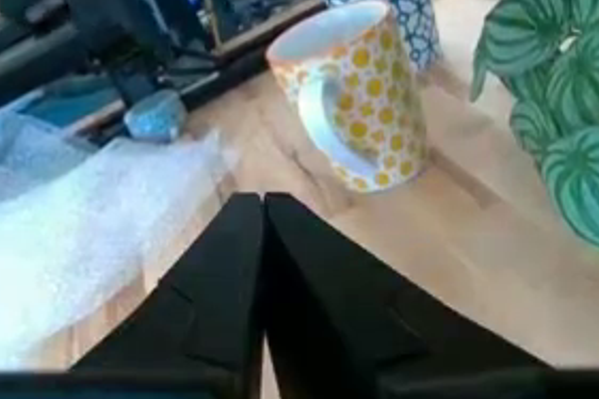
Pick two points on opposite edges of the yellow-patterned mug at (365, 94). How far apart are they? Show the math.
Real size ≈ 7.5 cm
Edge pixels: (305, 125), (410, 72)
Size in pixels = √((410 - 305)² + (125 - 72)²) = 118 px
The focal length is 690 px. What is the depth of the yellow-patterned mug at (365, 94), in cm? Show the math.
Depth = focal length × real size / size in pixels = 690 × 7.5 / 118 = 43.9 cm
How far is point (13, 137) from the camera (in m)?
0.78
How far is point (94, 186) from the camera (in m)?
0.64
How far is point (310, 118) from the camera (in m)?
0.41
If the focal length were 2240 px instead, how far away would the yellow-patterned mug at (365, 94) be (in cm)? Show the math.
Depth = focal length × real size / size in pixels = 2240 × 7.5 / 118 = 142.4 cm
